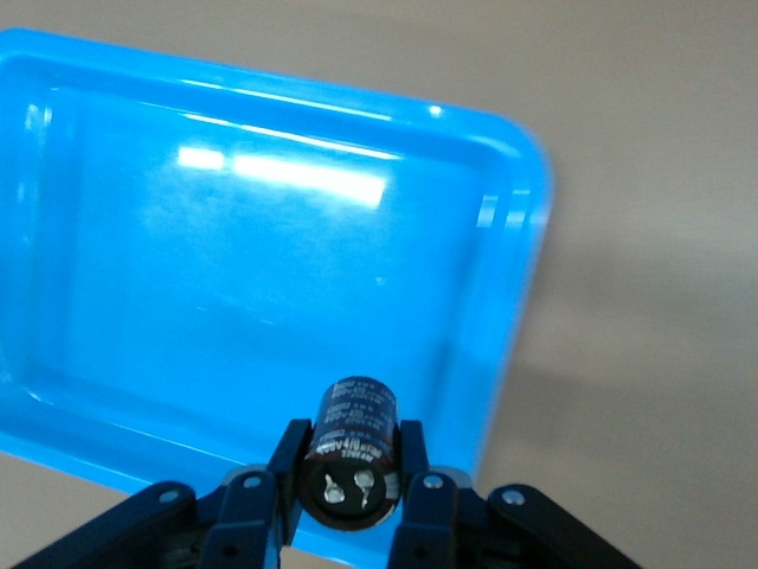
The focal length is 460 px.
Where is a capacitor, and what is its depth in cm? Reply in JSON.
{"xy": [348, 485], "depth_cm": 12.1}
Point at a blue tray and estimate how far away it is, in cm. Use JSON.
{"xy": [230, 240], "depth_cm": 28.3}
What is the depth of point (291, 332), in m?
0.29
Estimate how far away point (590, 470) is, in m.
0.27
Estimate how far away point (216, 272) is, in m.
0.29
